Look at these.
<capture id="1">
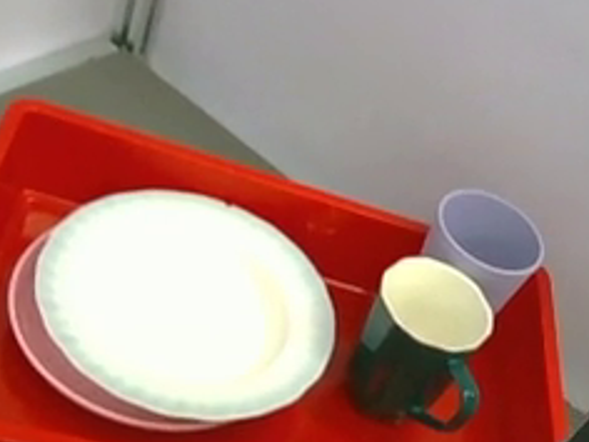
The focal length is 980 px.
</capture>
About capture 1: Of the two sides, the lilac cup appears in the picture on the right.
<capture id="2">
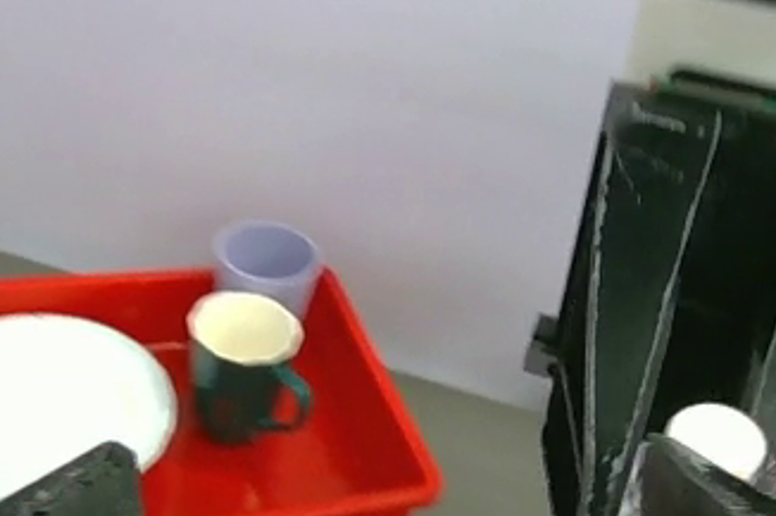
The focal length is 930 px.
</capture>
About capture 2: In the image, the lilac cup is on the left.
